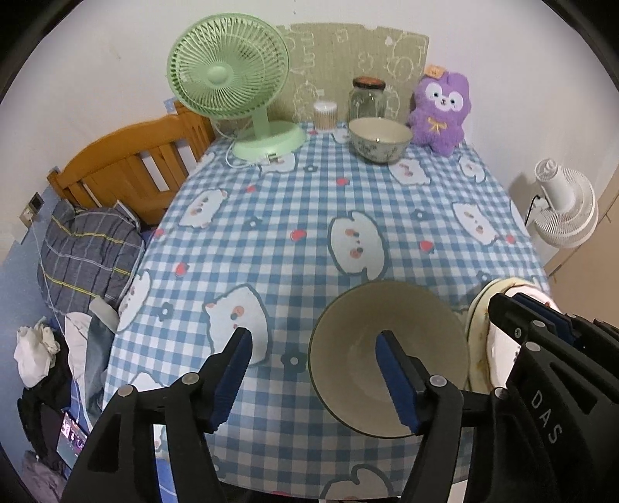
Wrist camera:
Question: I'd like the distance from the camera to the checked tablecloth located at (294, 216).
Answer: About 35.4 centimeters from the camera.

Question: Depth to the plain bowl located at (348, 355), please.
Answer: Roughly 18.1 centimeters.

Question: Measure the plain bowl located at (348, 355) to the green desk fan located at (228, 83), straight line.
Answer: Somewhere around 40.4 centimeters.

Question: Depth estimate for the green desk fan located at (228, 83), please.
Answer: Somewhere near 27.0 centimeters.

